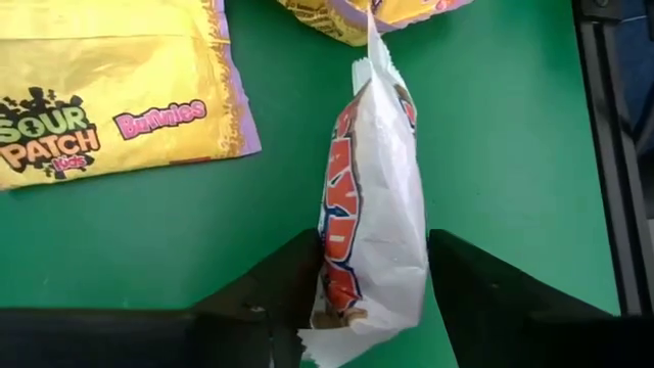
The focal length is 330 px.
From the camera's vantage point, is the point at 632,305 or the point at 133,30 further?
the point at 632,305

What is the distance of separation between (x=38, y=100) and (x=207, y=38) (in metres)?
0.047

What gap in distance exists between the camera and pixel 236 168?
0.106 m

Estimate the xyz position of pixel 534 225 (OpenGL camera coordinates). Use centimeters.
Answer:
(8.0, -1.5, -12.8)

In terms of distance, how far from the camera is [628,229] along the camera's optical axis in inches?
5.40

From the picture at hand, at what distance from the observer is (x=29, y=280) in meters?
0.089

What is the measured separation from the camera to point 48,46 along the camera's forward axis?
0.270 ft

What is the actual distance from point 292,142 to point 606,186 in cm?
13.3

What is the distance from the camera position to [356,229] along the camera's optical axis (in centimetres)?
8.5

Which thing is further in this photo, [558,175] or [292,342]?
[558,175]

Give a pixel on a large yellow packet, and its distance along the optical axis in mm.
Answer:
(112, 92), 88 mm

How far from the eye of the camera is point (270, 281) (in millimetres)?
70

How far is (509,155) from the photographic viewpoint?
0.130m

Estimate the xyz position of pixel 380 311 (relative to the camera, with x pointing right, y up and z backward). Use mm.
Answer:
(13, -32, -84)

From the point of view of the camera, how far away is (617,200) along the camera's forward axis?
13.8 cm

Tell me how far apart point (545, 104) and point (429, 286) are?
9.3 centimetres

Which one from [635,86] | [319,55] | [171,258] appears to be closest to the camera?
[171,258]

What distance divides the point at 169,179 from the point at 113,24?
4.4cm
